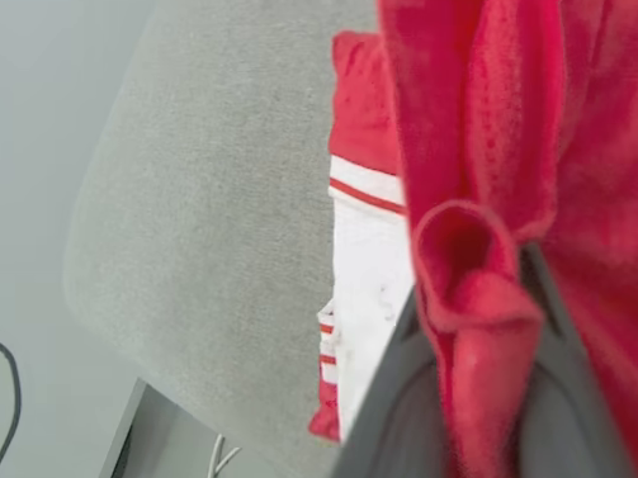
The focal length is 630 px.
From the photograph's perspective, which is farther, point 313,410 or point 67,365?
point 67,365

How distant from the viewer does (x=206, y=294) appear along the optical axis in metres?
0.388

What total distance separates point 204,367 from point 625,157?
28.8cm

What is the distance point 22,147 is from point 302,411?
79.5 cm

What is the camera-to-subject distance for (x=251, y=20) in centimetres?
43.3

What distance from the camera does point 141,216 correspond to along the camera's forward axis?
489 millimetres

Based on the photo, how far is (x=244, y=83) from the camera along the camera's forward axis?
41.2 cm

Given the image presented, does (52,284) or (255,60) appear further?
(52,284)

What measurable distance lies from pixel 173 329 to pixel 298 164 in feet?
0.469

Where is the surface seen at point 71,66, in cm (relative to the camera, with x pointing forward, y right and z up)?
(95.6, -33.7, 24.3)

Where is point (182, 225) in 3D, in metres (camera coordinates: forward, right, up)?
(0.431, -0.085, 0.010)

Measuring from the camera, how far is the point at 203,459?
41.82 inches

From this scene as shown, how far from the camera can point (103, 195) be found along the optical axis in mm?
568

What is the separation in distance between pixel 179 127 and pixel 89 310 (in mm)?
167

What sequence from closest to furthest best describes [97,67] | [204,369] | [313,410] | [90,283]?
[313,410], [204,369], [90,283], [97,67]

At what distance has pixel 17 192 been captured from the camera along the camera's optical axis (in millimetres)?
969

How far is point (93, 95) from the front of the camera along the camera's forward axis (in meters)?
0.979

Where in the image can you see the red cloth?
(477, 138)
